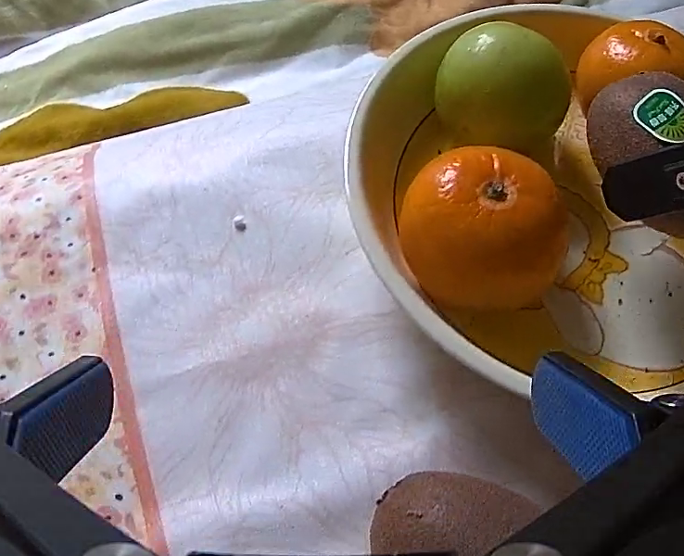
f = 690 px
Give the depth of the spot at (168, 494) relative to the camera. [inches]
8.7 inches.
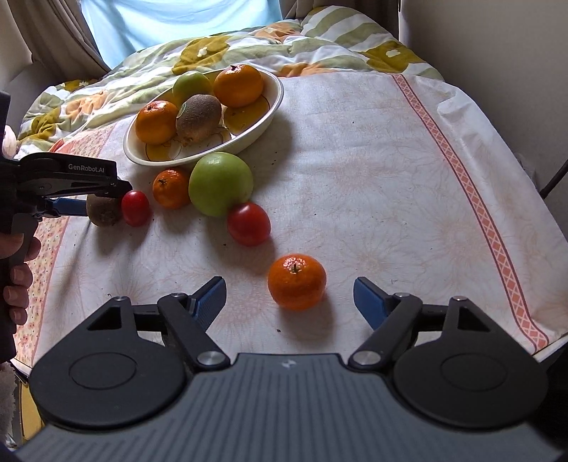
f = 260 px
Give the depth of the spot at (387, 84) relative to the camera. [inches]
12.6 inches.
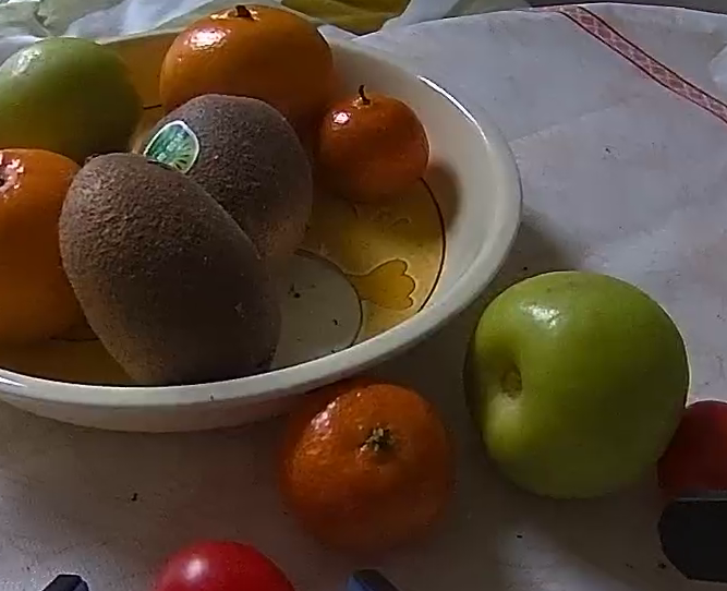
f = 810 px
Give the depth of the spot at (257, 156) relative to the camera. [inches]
8.8 inches.
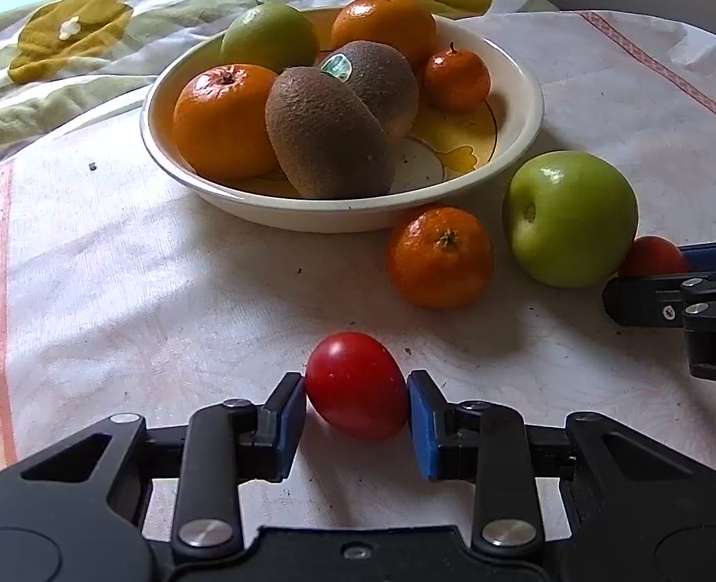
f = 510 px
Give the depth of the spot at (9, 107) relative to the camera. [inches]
24.3 inches.
